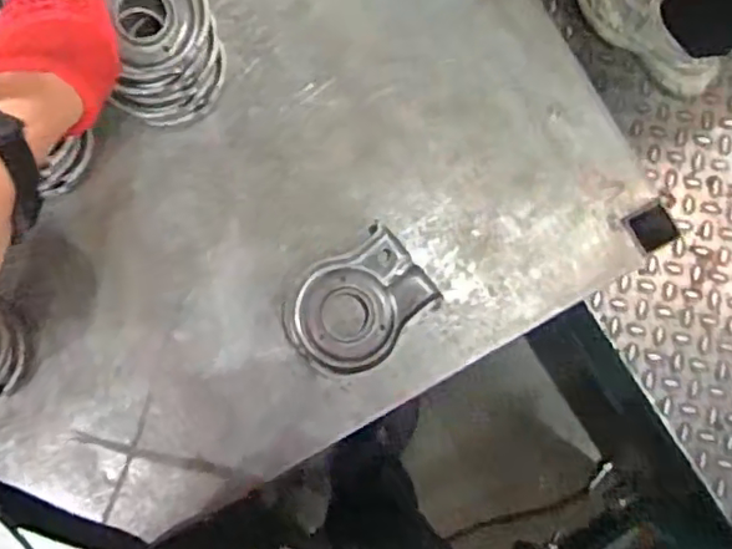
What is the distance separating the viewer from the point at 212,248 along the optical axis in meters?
0.633

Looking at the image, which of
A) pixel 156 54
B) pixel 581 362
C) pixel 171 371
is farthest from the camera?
pixel 581 362

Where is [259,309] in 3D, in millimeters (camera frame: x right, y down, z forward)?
(-96, 31, 631)

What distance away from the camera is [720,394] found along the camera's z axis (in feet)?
3.496

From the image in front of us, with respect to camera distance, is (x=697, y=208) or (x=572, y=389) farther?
(x=572, y=389)

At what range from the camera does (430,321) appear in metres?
0.625

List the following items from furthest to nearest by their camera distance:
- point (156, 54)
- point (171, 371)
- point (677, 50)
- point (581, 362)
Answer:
point (581, 362), point (677, 50), point (171, 371), point (156, 54)

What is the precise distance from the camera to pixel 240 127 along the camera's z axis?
24.84 inches

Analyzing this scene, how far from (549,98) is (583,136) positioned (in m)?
0.045

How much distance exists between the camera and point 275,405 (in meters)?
0.619

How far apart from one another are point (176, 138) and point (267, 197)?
0.316ft

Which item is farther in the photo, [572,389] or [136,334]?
[572,389]

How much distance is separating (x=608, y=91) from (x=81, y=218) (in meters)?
0.839

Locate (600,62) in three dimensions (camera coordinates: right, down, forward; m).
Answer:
(0.367, -0.332, 1.111)

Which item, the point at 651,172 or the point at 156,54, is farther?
the point at 651,172

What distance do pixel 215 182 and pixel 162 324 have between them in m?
0.137

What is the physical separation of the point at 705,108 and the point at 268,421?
871 millimetres

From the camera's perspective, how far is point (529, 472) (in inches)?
54.01

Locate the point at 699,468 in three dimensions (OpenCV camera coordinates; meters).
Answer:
(0.489, 0.285, 1.066)

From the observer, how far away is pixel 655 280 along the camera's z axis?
1.075 meters

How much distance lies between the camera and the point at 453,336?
62.7cm

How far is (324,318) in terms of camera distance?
60.4cm
